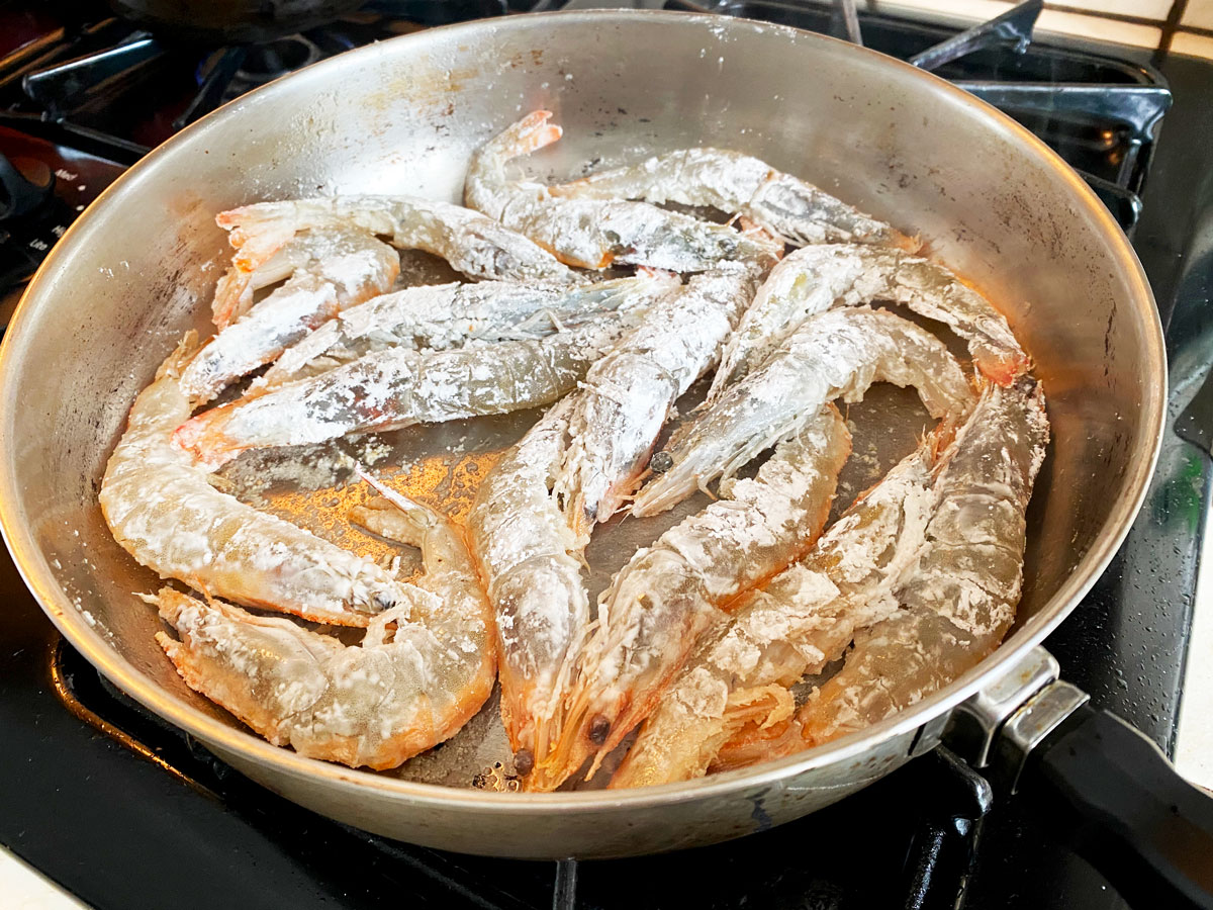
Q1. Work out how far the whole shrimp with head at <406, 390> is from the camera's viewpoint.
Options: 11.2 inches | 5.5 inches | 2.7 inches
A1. 11.2 inches

